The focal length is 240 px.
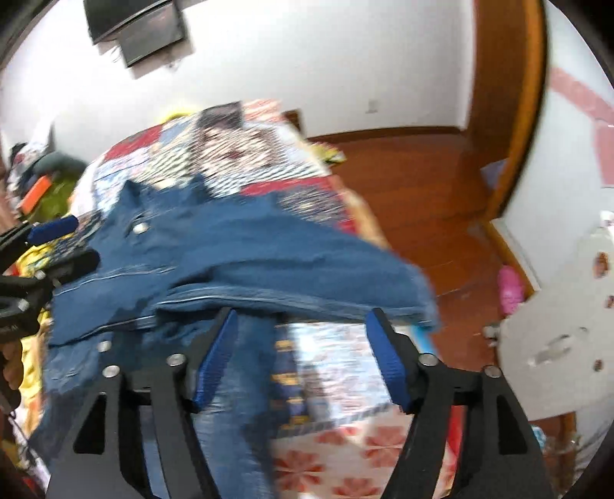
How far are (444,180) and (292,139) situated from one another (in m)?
0.990

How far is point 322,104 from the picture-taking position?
1.299 metres

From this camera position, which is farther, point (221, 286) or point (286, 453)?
point (221, 286)

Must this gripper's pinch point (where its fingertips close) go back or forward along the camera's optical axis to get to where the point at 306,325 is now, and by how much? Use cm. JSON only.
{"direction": "forward", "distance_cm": 8.3}

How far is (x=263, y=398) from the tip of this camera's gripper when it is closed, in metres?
0.085

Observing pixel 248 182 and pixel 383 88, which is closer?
pixel 248 182

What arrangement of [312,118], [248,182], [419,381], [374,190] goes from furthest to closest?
[312,118] → [374,190] → [248,182] → [419,381]

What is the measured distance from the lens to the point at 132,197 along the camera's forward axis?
1.127 feet

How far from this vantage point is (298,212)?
31.9cm

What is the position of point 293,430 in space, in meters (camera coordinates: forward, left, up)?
(0.153, 0.005, -0.143)

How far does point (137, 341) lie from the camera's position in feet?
0.686

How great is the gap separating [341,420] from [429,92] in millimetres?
1922

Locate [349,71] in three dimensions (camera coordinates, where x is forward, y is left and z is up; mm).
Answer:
(1119, -303, 1122)

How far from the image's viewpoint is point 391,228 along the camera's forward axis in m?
0.962

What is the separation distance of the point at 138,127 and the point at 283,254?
1.585 m

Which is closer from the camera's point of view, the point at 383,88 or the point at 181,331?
the point at 181,331

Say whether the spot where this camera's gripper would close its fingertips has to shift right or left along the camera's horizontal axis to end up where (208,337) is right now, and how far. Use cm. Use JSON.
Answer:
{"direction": "left", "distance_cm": 3.7}

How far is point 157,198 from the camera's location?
360 millimetres

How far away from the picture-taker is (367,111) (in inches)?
53.47

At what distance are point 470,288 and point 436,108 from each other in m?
1.444

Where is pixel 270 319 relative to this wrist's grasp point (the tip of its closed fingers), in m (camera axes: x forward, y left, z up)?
(0.082, 0.028, -0.024)

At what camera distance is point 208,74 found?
3.298 ft

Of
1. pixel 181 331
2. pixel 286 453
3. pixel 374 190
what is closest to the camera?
pixel 286 453

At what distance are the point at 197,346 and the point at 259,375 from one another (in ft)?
0.366

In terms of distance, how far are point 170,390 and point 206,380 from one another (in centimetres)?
1.4

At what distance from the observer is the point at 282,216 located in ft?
0.924

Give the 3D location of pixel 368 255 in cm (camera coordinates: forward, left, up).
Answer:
(26.7, -8.0, -0.3)
